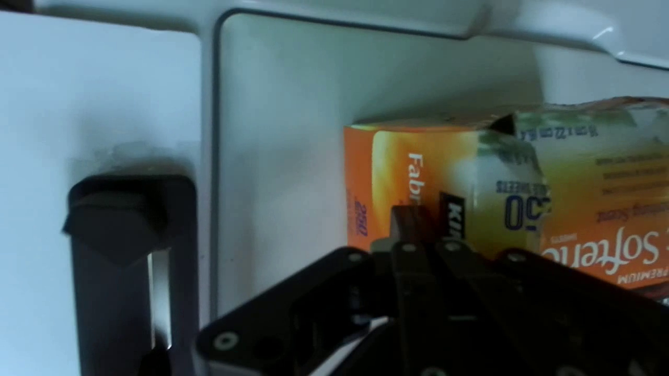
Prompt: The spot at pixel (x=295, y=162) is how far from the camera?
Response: about 249mm

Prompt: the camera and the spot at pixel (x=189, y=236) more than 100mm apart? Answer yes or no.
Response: yes

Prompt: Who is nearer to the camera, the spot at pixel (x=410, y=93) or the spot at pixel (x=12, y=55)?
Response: the spot at pixel (x=12, y=55)

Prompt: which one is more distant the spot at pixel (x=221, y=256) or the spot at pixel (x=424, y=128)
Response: the spot at pixel (x=221, y=256)

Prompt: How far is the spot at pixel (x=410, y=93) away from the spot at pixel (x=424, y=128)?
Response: about 111mm

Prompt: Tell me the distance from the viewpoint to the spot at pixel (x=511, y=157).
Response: about 134mm

